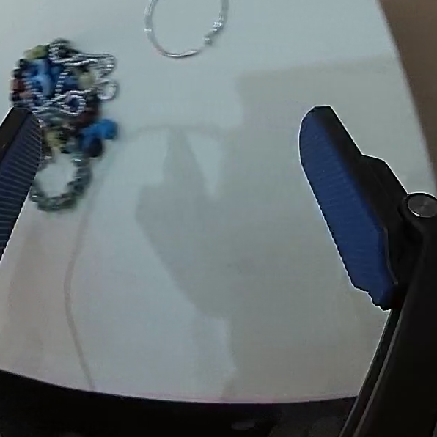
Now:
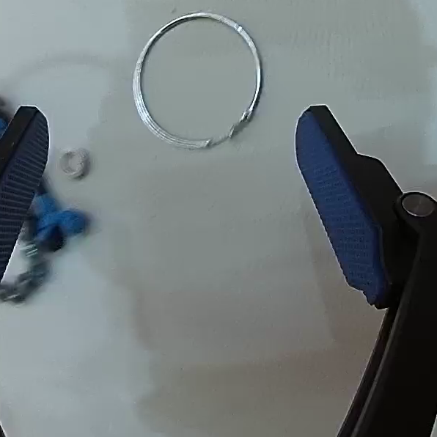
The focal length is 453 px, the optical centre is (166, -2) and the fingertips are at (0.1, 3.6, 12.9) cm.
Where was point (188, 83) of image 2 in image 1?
[181, 17]
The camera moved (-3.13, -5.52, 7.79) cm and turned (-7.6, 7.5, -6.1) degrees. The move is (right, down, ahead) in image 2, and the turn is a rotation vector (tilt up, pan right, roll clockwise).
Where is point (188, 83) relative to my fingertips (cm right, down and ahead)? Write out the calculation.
In image 1: (181, 17)
Lens distortion: small
Corrected for the turn = (181, 17) rotated by (7.6, -7.5, 6.1) degrees = (123, -45)
Parallax in y = -45 - 83 = -128 px
Pixels from centre = -45 - (-2) = -43 px
Depth = (focal length * move down - pixels from centre * move ahead) / parallax = (453 * (-5.52) - (-43) * 7.79) / (-128) = (-2500.56 - (-334.97)) / (-128) = -2165.59 / (-128) = 16.9 cm
Right of the camera = (x - centre x) * depth / focal length = (188 - 166) * 16.9 / 453 = 0.8 cm
Down from the camera = (y - centre y) * depth / focal length = (83 - (-2)) * 16.9 / 453 = 3.2 cm
From the fingertips = (right, down, depth) - fingertips = (0.8, 3.2, 16.9) - (0.1, 3.6, 12.9) = (0.7, -0.4, 4.0) cm
Between the fingers? no
